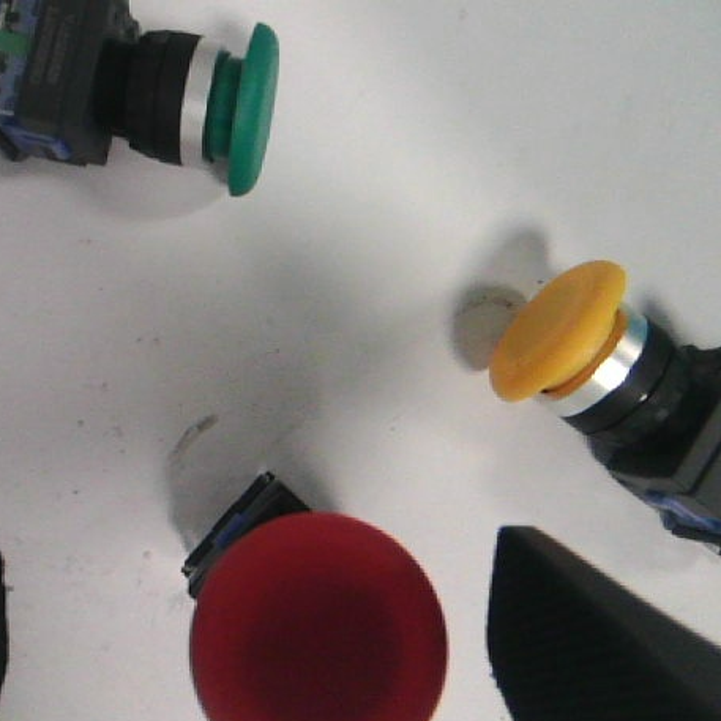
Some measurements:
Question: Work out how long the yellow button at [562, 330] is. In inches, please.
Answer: 1.5

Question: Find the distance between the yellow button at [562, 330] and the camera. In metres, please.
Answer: 0.165

